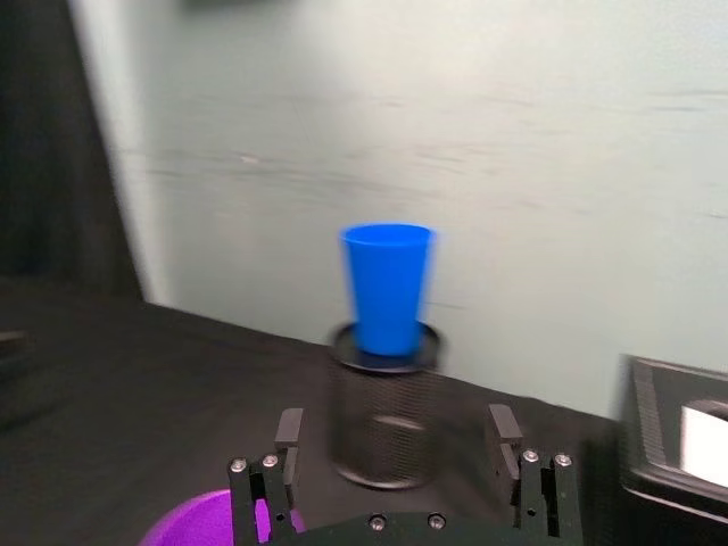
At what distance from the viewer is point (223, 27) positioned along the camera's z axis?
0.801 meters

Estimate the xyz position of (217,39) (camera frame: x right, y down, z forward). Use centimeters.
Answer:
(-26.6, -43.0, 81.3)

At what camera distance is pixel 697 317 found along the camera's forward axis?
23.71 inches

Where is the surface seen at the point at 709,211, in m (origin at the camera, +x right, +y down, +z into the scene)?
(0.438, -0.080, 0.562)

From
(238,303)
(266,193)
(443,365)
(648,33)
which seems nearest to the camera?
(648,33)

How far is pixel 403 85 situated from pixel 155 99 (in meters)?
0.552

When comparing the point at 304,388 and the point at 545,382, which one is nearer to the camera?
the point at 304,388

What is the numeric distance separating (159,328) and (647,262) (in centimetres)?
65.8

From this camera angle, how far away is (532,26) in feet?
1.937

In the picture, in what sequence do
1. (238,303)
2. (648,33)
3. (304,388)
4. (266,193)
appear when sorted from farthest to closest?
(238,303) > (266,193) > (648,33) > (304,388)

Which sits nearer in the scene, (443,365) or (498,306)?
(498,306)

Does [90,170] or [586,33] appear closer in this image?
[586,33]

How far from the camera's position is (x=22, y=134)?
798 mm

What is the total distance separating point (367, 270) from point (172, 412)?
247mm

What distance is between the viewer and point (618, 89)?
56.8 centimetres

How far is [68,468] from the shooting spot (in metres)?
0.338

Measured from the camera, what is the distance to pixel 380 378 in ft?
0.948

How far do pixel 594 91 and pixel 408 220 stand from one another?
31.9cm

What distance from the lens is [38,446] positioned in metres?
0.360

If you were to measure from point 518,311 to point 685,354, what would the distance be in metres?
0.230

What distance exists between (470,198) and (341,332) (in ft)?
1.397

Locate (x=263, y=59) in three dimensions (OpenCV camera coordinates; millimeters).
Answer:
(-176, -378, 785)

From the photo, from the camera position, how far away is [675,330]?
620 mm
